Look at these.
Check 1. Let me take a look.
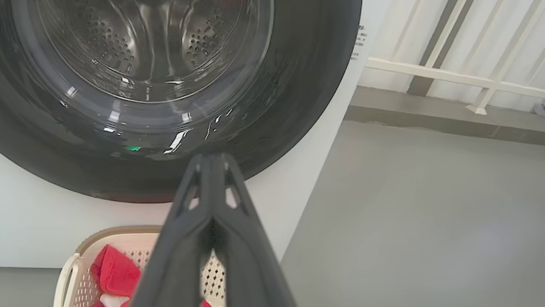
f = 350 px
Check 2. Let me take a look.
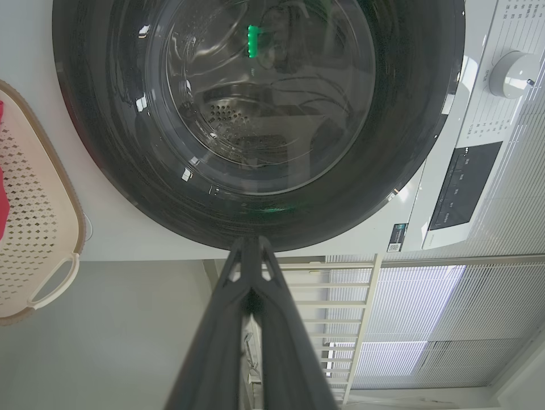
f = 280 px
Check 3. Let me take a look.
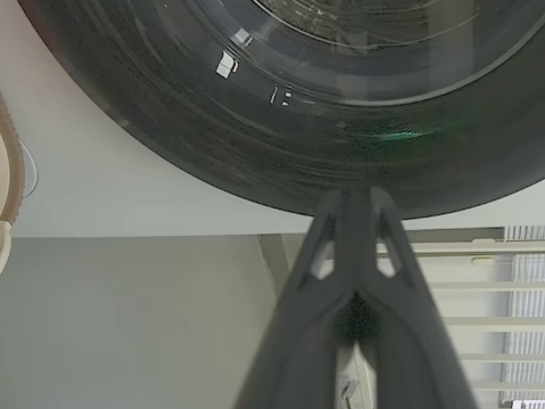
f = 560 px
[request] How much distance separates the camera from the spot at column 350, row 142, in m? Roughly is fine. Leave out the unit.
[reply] 0.42
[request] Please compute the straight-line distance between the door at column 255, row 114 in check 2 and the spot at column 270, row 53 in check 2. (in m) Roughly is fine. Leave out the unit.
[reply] 0.08
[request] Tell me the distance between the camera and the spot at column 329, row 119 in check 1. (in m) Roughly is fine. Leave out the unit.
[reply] 0.51
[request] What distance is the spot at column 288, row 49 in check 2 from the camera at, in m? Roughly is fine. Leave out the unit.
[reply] 0.35
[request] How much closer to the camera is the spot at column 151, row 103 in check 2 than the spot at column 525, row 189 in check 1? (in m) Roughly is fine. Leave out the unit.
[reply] 0.93
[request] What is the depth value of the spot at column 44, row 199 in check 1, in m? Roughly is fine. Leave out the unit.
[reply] 0.46
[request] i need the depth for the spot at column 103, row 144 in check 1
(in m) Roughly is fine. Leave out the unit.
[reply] 0.42
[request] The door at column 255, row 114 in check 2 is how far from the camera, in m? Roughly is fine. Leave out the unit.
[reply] 0.40
